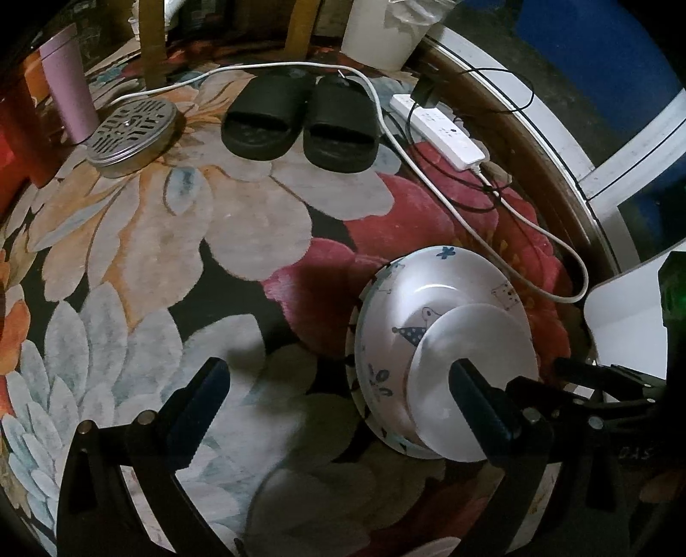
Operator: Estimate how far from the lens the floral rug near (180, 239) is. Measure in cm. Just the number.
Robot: 22.0
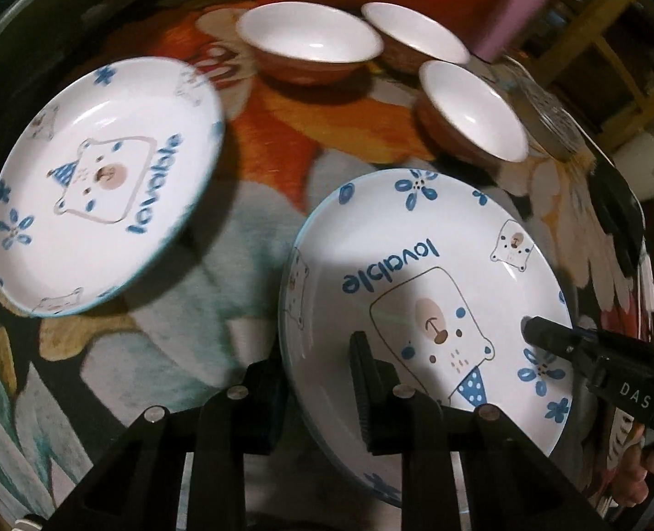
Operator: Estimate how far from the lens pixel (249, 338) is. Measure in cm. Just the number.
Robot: 14.4
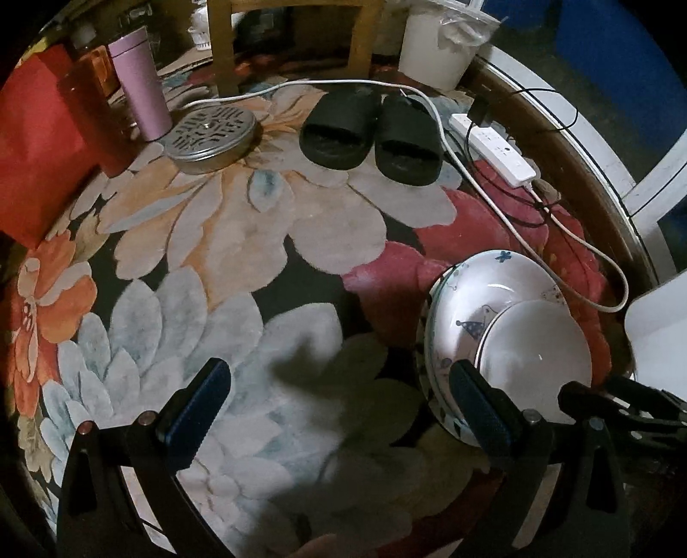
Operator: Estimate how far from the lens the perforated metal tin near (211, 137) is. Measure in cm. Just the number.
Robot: 28.1
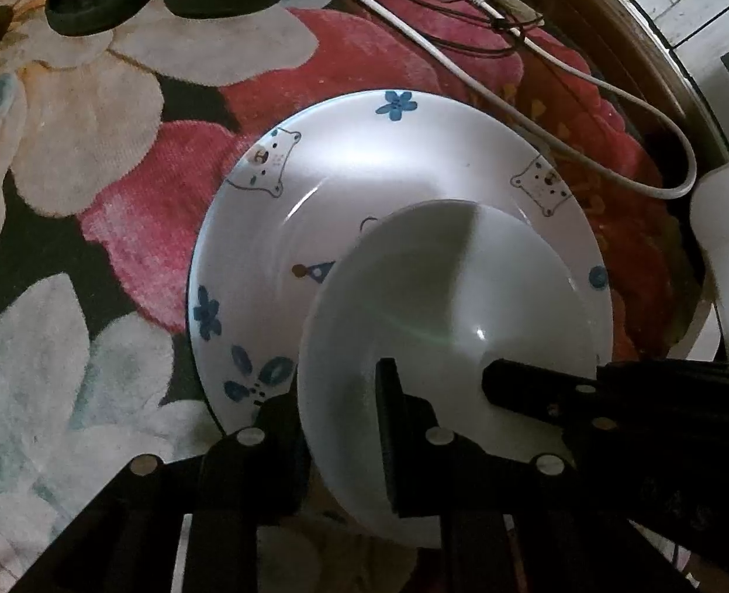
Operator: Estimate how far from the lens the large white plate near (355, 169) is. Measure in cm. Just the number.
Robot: 15.1
